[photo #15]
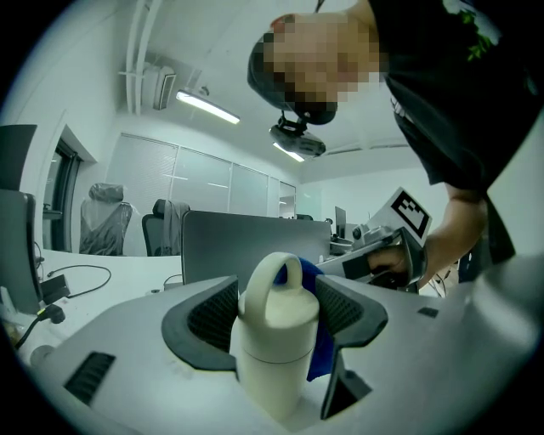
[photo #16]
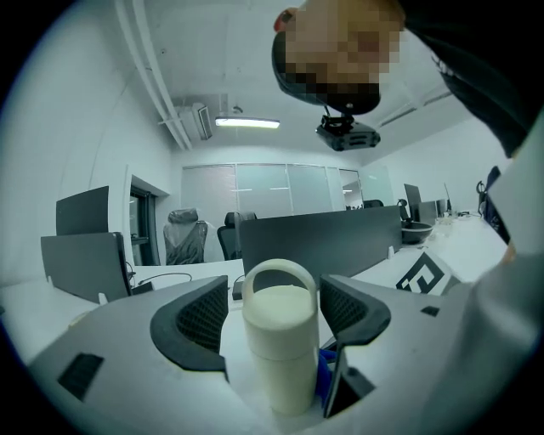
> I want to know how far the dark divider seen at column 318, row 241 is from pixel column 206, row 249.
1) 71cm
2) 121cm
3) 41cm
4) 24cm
2
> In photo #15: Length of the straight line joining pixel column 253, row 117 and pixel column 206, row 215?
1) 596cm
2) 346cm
2
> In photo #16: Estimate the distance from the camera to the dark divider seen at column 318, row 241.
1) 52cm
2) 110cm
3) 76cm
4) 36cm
4
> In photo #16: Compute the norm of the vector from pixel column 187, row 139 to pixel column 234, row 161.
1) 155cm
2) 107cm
2
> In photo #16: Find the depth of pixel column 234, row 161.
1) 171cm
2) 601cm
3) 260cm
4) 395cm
3
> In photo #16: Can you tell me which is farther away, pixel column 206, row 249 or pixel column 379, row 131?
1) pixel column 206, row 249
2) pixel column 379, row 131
2
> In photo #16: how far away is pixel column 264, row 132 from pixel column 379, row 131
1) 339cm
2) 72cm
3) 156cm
1
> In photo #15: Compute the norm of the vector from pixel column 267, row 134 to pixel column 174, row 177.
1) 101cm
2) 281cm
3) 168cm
2
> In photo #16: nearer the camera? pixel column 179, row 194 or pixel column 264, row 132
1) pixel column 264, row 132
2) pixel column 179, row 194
2
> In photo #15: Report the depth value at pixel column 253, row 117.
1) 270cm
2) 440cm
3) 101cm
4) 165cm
1
